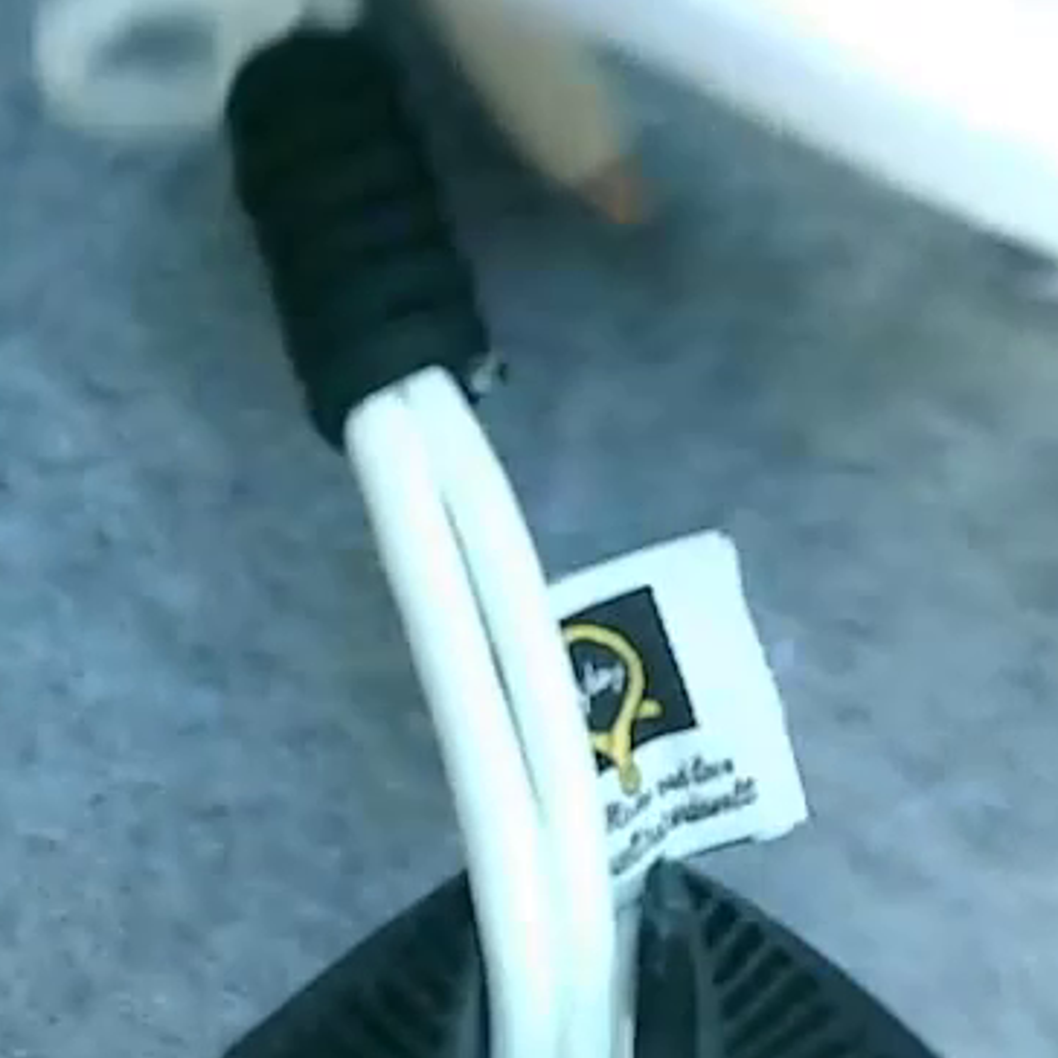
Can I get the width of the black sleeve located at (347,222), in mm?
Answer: 16 mm.
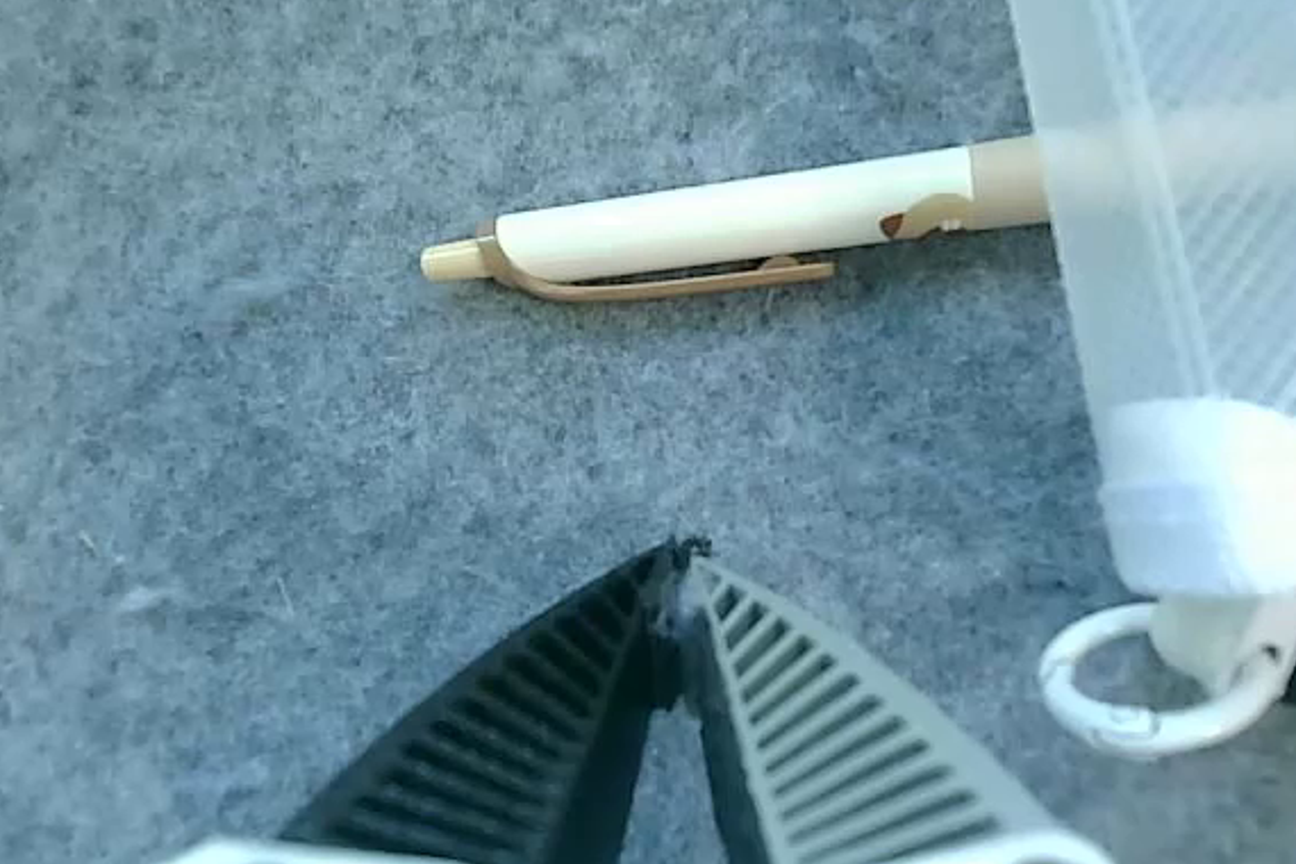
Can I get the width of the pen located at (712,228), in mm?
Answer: 14 mm.
